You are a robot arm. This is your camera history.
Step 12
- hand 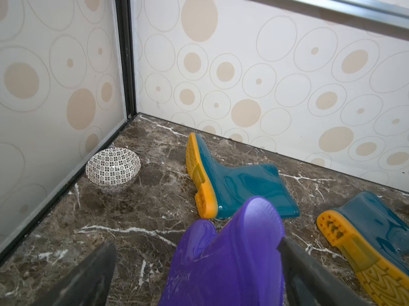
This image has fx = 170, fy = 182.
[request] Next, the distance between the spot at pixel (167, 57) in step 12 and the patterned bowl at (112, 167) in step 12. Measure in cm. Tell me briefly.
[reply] Estimated: 37.7 cm.
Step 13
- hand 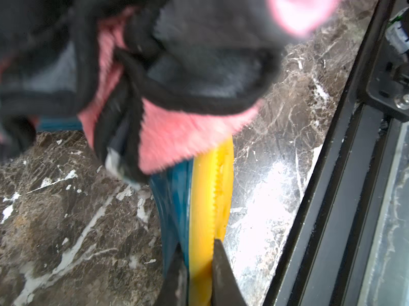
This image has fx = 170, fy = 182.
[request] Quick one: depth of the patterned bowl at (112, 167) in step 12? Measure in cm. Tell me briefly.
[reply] About 40.1 cm from the camera.
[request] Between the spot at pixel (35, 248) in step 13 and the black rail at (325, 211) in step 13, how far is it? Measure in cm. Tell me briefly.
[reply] Just about 24.9 cm.
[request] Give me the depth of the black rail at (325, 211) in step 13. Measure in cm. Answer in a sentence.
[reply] The depth is 15.9 cm.
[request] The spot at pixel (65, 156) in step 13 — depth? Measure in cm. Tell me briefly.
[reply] 15.5 cm from the camera.
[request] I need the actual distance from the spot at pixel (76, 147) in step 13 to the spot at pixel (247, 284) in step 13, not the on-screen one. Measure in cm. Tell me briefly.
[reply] 18.8 cm or so.
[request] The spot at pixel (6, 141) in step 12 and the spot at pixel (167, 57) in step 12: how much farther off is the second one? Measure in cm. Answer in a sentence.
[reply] It's 27.4 cm farther away.
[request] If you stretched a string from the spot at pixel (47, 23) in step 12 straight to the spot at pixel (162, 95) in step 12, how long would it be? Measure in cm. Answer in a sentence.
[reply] My estimate is 36.5 cm.
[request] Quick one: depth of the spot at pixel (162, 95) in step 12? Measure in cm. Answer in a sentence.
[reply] It's about 64.4 cm away.
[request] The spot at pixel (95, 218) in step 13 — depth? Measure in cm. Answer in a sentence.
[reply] It's 14.3 cm away.
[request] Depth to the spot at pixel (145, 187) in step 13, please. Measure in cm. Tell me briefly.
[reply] 15.2 cm, roughly.
